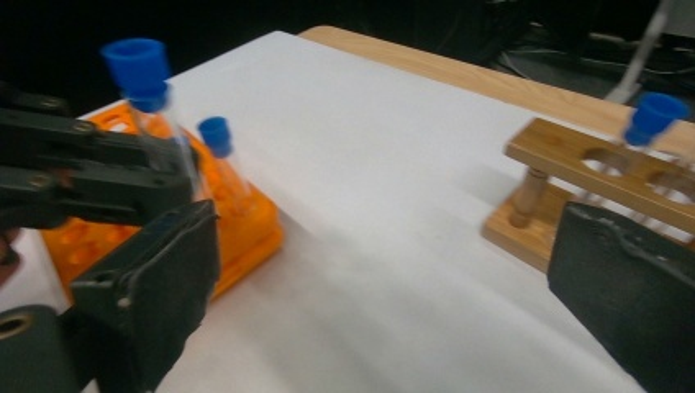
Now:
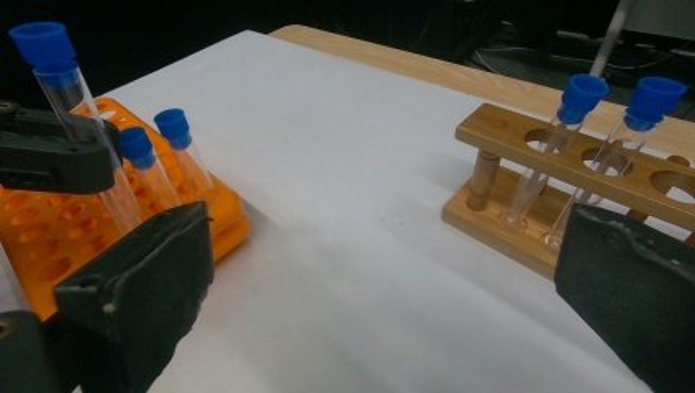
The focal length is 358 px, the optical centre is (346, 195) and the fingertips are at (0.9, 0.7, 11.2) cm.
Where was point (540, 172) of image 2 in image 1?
[594, 193]
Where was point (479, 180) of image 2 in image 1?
[525, 198]
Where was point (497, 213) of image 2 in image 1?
[541, 232]
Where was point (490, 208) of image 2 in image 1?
[534, 226]
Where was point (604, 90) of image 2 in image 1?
[680, 111]
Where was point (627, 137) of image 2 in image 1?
out of view
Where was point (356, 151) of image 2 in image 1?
[391, 160]
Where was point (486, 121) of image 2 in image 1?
[538, 138]
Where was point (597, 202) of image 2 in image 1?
[659, 228]
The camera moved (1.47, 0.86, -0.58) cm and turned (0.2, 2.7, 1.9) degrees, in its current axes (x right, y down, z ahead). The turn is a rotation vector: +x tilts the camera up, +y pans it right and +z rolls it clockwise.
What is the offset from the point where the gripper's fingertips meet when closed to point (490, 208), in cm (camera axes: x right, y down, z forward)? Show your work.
In image 1: (534, 226)
Lens distortion: small
Corrected for the turn = (534, 226) rotated by (-0.2, -2.7, -1.9) degrees = (514, 221)
Disparity in x = 514 - 490 = 24 px
Pixels from centre = 514 - 346 = 168 px
Depth = (focal length * move right - pixels from centre * move ahead) / disparity = (358 * 1.47 - 168 * (-0.58)) / 24 = (526.26 - (-97.44)) / 24 = 623.7 / 24 = 26.0 cm
Right of the camera = (x - centre x) * depth / focal length = (490 - 346) * 26.0 / 358 = 10.5 cm
Down from the camera = (y - centre y) * depth / focal length = (208 - 195) * 26.0 / 358 = 0.9 cm
From the fingertips = (right, down, depth) - fingertips = (10.5, 0.9, 26.0) - (0.9, 0.7, 11.2) = (9.6, 0.2, 14.8) cm
Between the fingers? no
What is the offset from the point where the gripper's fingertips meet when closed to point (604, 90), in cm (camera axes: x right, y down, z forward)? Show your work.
In image 1: (680, 111)
Lens distortion: small
Corrected for the turn = (680, 111) rotated by (-0.2, -2.7, -1.9) degrees = (647, 105)
Disparity in x = 647 - 604 = 43 px
Pixels from centre = 647 - 346 = 301 px
Depth = (focal length * move right - pixels from centre * move ahead) / disparity = (358 * 1.47 - 301 * (-0.58)) / 43 = (526.26 - (-174.58)) / 43 = 700.84 / 43 = 16.3 cm
Right of the camera: about 11.9 cm
Down from the camera: about -4.9 cm
From the fingertips = (right, down, depth) - fingertips = (11.9, -4.9, 16.3) - (0.9, 0.7, 11.2) = (11.0, -5.6, 5.1) cm
Between the fingers? no
